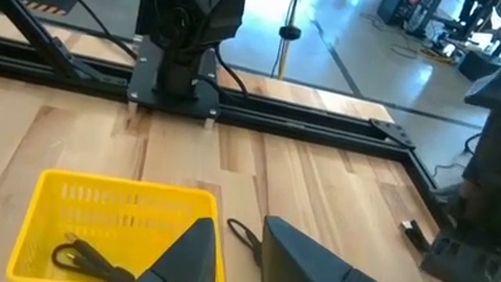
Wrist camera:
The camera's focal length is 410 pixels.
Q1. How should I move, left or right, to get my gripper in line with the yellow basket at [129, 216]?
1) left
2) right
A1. 1)

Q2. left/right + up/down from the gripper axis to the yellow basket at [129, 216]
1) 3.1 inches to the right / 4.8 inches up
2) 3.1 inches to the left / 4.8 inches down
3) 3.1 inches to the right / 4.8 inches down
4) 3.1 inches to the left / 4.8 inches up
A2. 2)

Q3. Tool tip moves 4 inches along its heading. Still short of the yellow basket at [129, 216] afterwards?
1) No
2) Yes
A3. 2)

